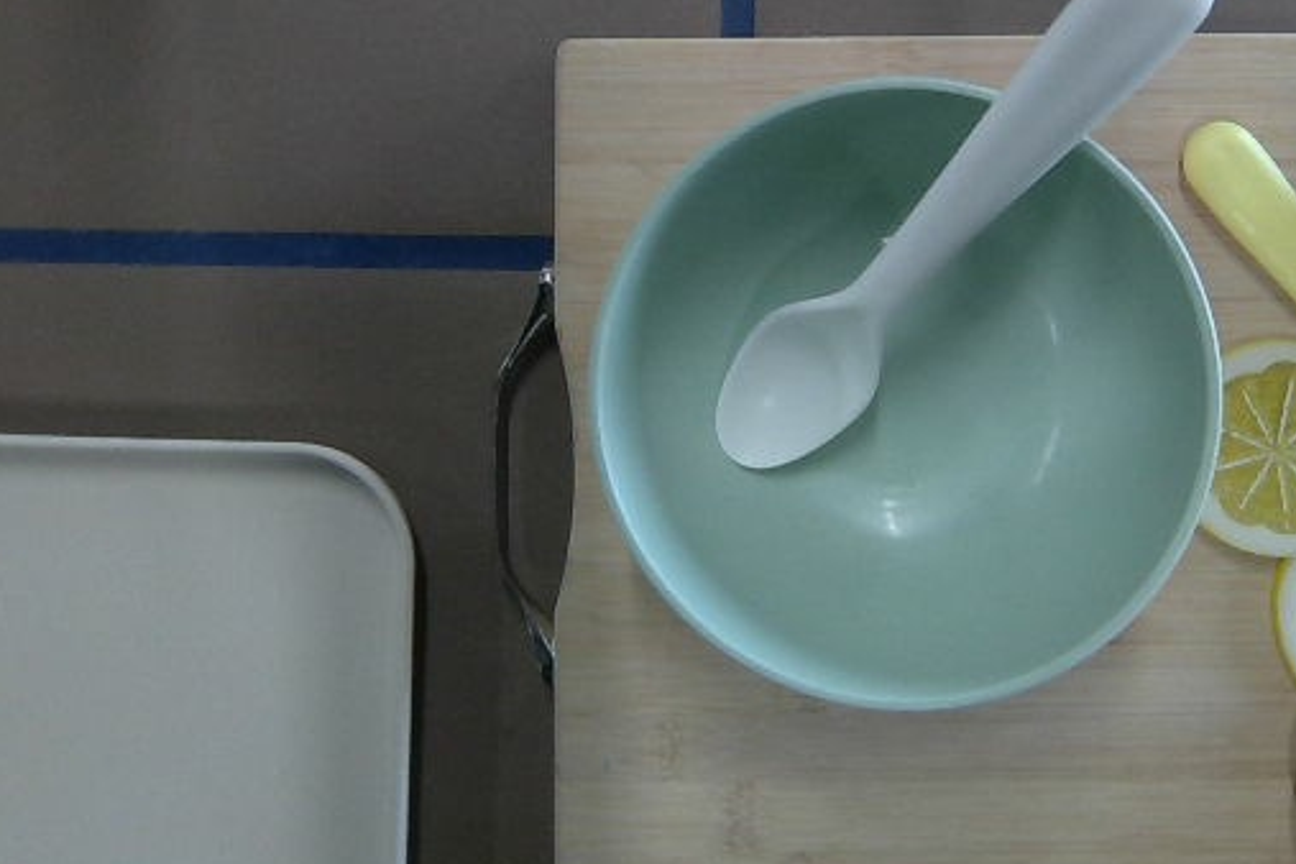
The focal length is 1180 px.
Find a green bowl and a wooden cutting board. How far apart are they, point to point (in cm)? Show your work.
Green bowl: at (1005, 507), depth ≈ 29.5 cm
Wooden cutting board: at (1149, 763), depth ≈ 32.6 cm
Gap across the image ≈ 9.0 cm
Depth gap = 32.6 − 29.5 = 3.1 cm
Total distance = √(gap across the image² + depth gap²) = √(9.0² + 3.1²) = 9.5 cm
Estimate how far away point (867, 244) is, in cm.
30.5
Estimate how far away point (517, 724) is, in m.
0.341
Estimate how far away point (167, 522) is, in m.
0.343
